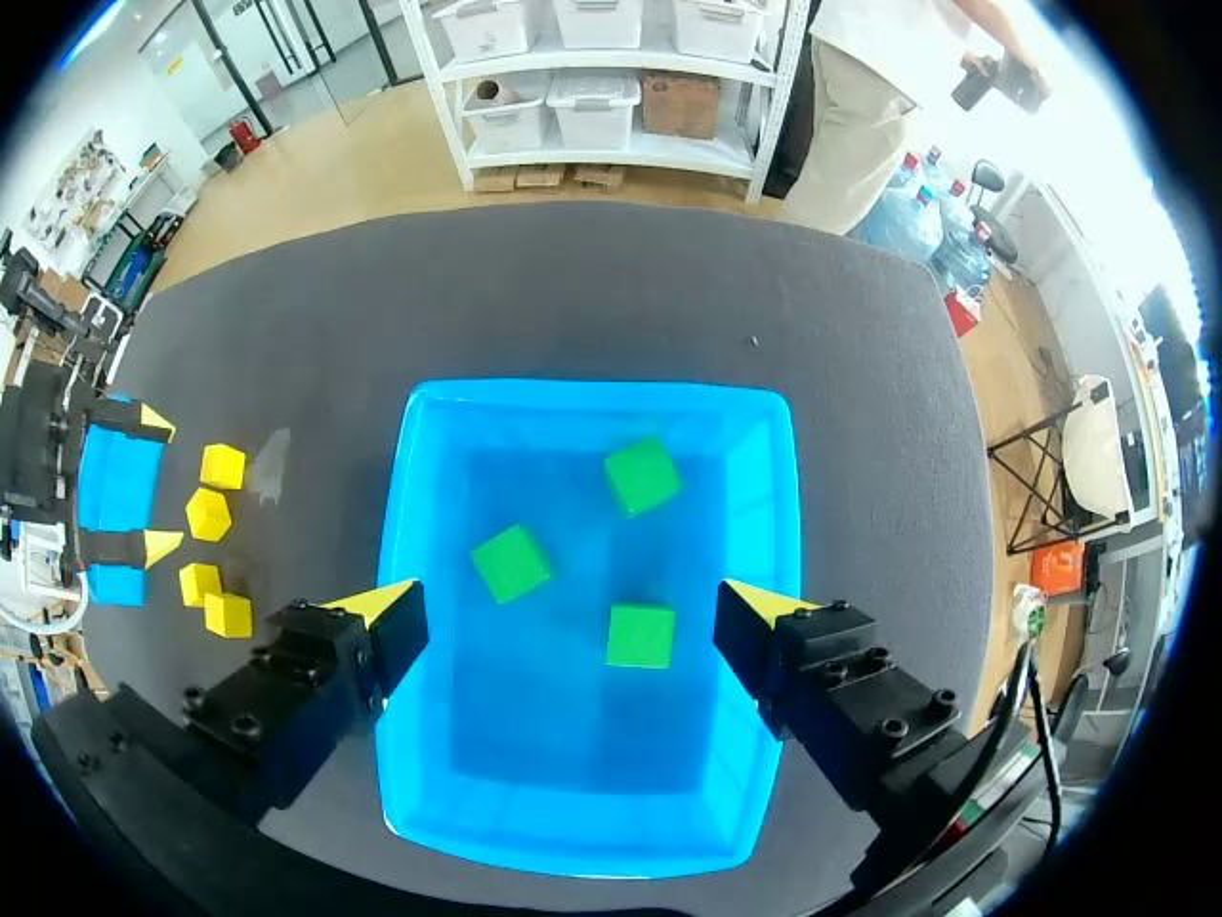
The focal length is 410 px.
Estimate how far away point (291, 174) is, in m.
1.64
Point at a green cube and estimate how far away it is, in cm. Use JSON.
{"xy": [510, 562], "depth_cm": 19.0}
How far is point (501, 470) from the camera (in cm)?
22.8
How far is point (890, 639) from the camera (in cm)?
18.4
